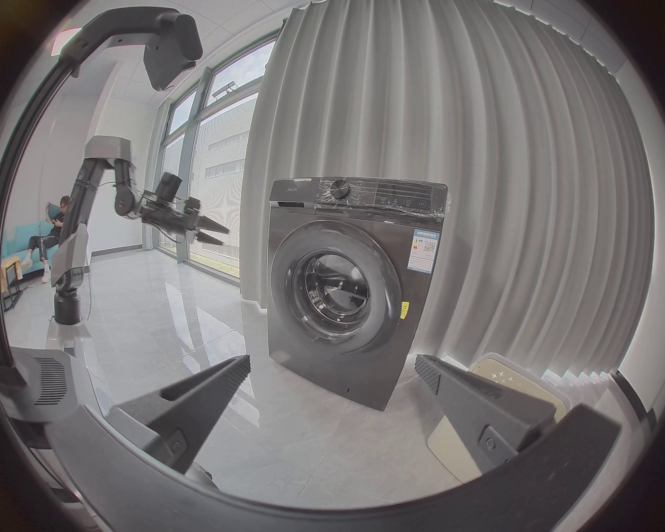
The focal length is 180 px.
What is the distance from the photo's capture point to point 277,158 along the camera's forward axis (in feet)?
3.38

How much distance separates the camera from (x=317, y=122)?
0.91 meters

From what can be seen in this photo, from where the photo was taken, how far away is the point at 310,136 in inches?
36.82

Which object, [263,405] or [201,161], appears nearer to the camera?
[263,405]

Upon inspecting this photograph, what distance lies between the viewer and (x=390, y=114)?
0.78 metres

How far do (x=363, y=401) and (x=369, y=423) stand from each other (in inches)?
3.59

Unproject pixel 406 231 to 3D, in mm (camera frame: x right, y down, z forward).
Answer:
(195, -91, 451)

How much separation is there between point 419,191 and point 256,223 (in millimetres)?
1106

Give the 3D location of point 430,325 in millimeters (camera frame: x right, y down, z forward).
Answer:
(546, 335, 904)

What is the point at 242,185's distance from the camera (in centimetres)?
116.0

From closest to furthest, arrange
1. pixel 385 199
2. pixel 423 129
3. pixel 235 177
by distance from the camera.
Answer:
pixel 385 199 < pixel 423 129 < pixel 235 177

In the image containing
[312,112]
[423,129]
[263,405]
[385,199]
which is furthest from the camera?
[312,112]

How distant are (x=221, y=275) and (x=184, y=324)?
906 mm

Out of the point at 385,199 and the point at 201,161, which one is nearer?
the point at 385,199

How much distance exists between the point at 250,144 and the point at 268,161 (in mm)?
272

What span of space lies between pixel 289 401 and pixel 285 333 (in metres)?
0.29

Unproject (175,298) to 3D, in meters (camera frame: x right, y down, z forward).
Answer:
(-1.317, 0.278, 1.193)

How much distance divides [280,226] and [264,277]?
0.69 metres

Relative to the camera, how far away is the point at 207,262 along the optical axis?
78.61 inches

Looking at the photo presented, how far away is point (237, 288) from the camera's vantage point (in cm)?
160.5

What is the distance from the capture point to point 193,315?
1049 mm

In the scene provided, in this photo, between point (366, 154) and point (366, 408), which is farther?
point (366, 154)

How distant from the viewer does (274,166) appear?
1.04 metres
